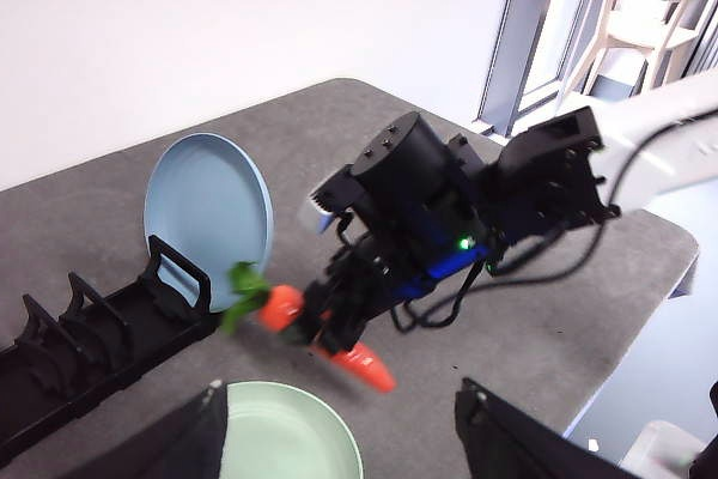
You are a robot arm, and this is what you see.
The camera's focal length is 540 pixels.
Would the carrot at (x=360, y=364) remain out ahead of the end effector after it moves 0.2 m forward?
Answer:
Yes
For alignment with the carrot at (x=360, y=364), would you move the gripper left or right?
Answer:
Horizontally, the carrot at (x=360, y=364) is offset from the gripper to the right.
